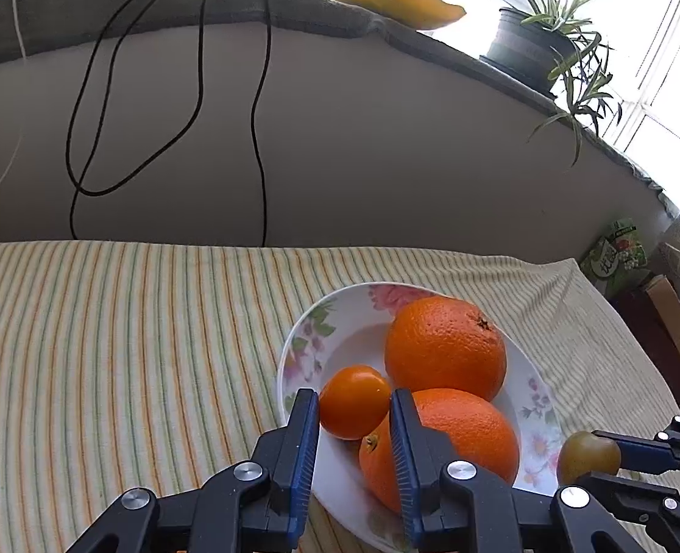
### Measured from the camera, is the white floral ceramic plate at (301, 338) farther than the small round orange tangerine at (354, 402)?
Yes

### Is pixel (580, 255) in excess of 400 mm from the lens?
Yes

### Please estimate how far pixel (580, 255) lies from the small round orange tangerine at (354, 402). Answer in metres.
It's about 0.873 m.

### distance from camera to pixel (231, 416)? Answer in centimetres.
It's about 17.5 cm away.

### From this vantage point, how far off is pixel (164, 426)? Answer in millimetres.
Somewhere near 159 mm.

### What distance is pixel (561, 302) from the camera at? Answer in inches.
Its depth is about 14.7 in.

